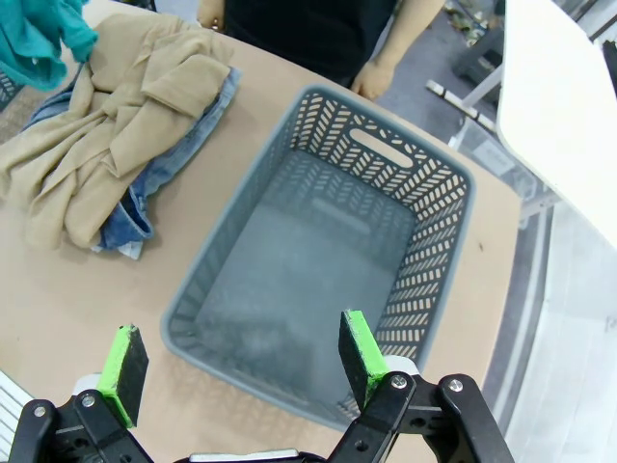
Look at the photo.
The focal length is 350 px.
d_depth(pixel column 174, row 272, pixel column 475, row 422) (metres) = 0.31
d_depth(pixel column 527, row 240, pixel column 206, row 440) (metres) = 1.31
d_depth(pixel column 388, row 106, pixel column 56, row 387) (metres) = 1.35
